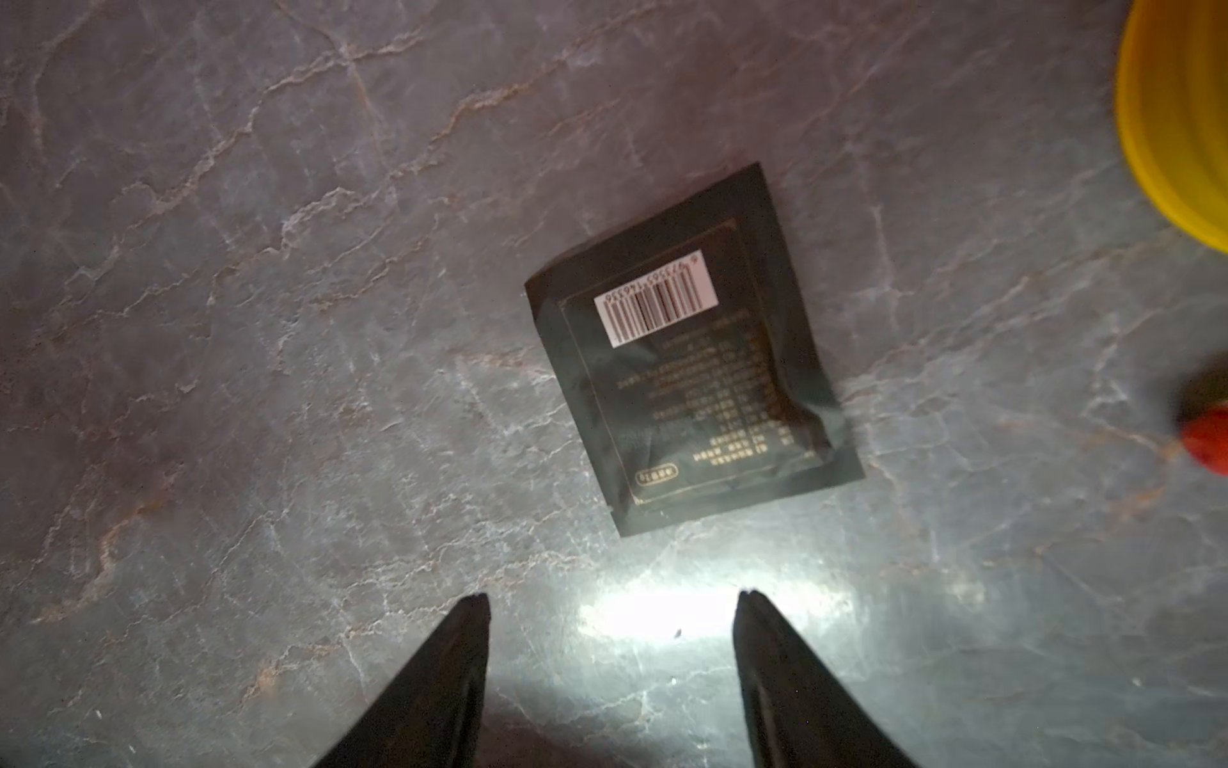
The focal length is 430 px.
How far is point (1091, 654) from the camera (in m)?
0.127
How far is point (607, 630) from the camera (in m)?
0.165
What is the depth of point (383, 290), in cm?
16.2
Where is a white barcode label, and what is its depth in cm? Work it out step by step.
Position in the image: (657, 300)
Edges: (603, 323), (709, 276)
Apparent span = √((709 - 603)² + (323 - 276)²) = 116 px
Physical span ≈ 3.6 cm
Distance from the camera = focal length · physical span / apparent span = 430 · 3.6 / 116 = 13.3 cm
